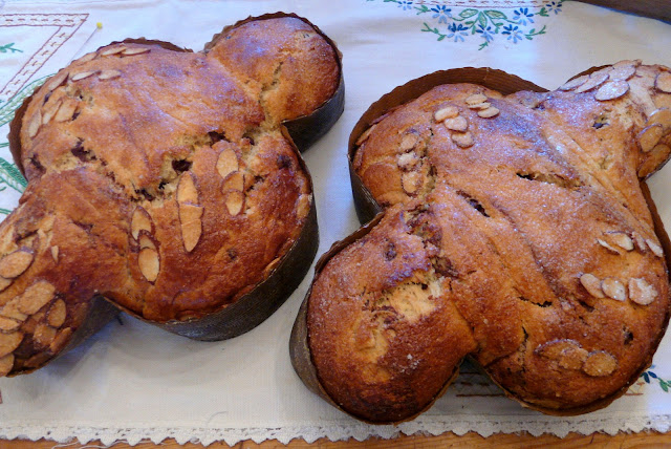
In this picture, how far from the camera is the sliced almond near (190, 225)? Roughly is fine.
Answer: ~12 inches
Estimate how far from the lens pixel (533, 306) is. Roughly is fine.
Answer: ~11 inches
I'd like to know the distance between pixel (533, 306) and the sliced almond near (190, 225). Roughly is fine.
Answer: ~6 inches
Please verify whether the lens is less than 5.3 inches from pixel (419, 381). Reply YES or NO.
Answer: NO
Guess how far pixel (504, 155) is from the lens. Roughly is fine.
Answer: ~12 inches
